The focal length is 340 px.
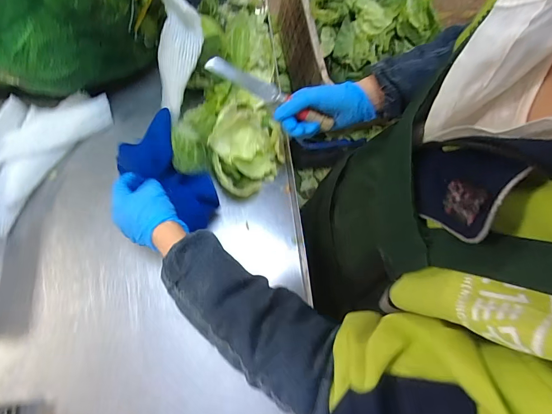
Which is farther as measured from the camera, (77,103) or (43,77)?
(77,103)

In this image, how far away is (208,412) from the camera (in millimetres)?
543

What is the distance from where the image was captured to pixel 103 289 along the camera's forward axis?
0.562 m

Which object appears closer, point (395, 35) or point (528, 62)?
point (528, 62)

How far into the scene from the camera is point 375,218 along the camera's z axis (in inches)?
17.95

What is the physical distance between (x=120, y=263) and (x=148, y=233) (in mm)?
189

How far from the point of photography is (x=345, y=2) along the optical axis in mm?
1119

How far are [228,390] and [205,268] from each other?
281mm

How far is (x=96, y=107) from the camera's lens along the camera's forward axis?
60.9 cm

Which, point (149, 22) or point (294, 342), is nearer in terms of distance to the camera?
point (294, 342)

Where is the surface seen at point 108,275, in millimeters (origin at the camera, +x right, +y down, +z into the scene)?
(-291, 118, 568)

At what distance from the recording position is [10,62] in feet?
1.574

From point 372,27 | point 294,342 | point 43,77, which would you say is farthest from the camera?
point 372,27

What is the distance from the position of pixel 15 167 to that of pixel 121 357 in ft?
1.217

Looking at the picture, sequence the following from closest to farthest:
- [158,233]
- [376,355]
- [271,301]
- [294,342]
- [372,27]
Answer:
1. [376,355]
2. [294,342]
3. [271,301]
4. [158,233]
5. [372,27]

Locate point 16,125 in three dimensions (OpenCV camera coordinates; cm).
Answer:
(-46.3, -14.5, 56.9)

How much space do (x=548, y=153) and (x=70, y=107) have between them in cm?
67.5

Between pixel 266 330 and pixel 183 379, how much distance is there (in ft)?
1.014

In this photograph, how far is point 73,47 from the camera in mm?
501

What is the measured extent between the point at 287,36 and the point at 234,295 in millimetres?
1217

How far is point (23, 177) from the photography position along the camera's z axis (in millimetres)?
553

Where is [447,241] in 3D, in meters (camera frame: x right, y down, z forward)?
(0.111, 0.023, 0.240)

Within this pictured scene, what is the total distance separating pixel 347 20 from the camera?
1113 mm
